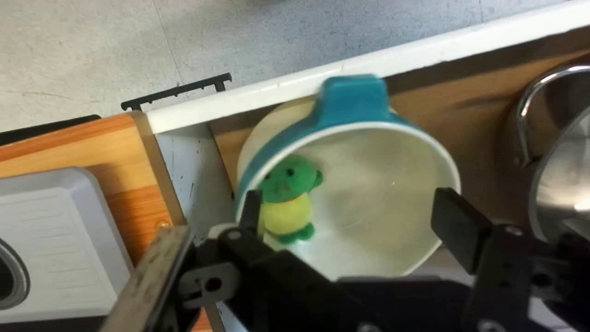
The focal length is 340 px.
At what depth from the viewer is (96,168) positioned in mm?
169

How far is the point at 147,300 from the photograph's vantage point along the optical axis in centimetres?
8.1

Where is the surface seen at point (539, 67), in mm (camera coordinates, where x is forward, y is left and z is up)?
(212, -153, 62)

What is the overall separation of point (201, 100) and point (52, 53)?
2.578 ft

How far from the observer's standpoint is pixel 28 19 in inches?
28.78

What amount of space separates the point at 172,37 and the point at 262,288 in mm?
728

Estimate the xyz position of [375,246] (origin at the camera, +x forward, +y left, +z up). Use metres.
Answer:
(0.209, -0.050, -0.050)

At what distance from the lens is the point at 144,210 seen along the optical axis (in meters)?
0.174

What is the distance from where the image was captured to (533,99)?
21.0 cm

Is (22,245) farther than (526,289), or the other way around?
(22,245)

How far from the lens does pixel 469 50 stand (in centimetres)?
14.6

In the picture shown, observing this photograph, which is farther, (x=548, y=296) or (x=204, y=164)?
(x=204, y=164)

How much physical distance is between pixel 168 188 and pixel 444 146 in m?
0.182

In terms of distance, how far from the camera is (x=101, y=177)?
0.171 meters

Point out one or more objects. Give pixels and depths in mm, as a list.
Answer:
- green-and-yellow plushie (288, 207): 204 mm

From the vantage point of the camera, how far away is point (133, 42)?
0.717 m

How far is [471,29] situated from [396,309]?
0.129 metres

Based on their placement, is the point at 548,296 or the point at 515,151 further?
the point at 515,151
